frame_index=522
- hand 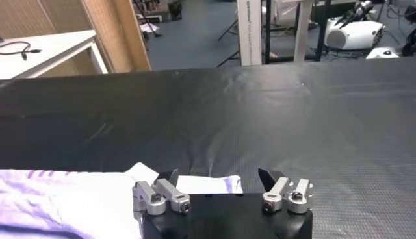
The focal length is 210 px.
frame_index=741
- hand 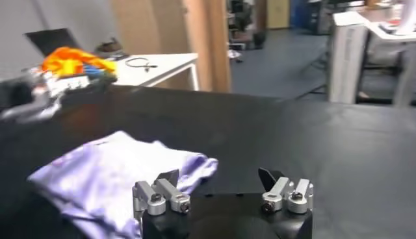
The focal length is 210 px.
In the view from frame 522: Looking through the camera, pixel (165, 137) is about 1.1 feet away.
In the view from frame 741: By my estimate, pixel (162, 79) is 3.7 feet from the camera.
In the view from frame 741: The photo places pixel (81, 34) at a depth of 11.8 feet.
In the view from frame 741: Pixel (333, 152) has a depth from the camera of 1.2 feet.
